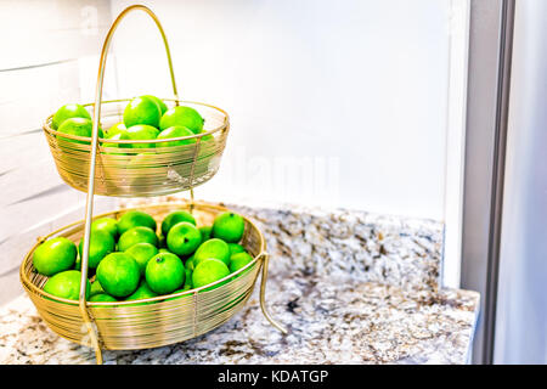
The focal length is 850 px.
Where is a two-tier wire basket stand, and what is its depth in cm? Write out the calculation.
Position in the image: (144, 182)
Opposite edges: (134, 5), (146, 348)
Size in the image = sqrt((146 - 134)^2 + (348 - 5)^2) = 343 px
True size ≈ 38.8 cm
Distance = focal length * true size / size in the image = 850 * 38.8 / 343 = 96.2 cm
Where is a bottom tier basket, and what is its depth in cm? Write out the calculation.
Position in the image: (157, 309)
Opposite edges: (40, 314), (264, 275)
Size in the image = sqrt((264 - 40)^2 + (314 - 275)^2) = 227 px
True size ≈ 25.9 cm
Distance = focal length * true size / size in the image = 850 * 25.9 / 227 = 97.0 cm
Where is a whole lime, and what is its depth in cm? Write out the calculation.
Position in the image: (66, 285)
Opposite edges: (44, 285), (90, 286)
Size in the image = sqrt((90 - 44)^2 + (286 - 285)^2) = 46 px
True size ≈ 5.3 cm
Distance = focal length * true size / size in the image = 850 * 5.3 / 46 = 97.9 cm
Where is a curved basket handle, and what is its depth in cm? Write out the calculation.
Position in the image: (94, 161)
Opposite edges: (99, 362), (133, 5)
Size in the image = sqrt((133 - 99)^2 + (362 - 5)^2) = 359 px
True size ≈ 38.9 cm
Distance = focal length * true size / size in the image = 850 * 38.9 / 359 = 92.1 cm
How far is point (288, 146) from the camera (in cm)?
120.0
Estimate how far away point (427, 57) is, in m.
1.083
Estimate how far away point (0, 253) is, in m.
1.104
